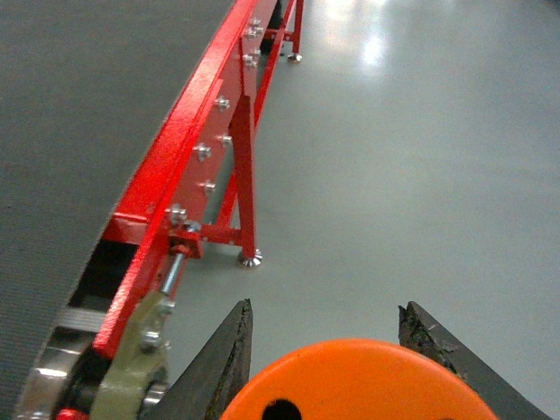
Along the camera's viewing axis, the point at (227, 336) is 83 millimetres out.
The point at (122, 193) is more remote from the camera than the point at (56, 361) by 93 millimetres.
Judging by eye, the point at (96, 406) is 215 millimetres from the camera.
Straight-line distance, the point at (96, 406) to the point at (122, 193): 168 millimetres.
Going straight from the point at (166, 86) to the point at (227, 336) covers 403 millimetres.
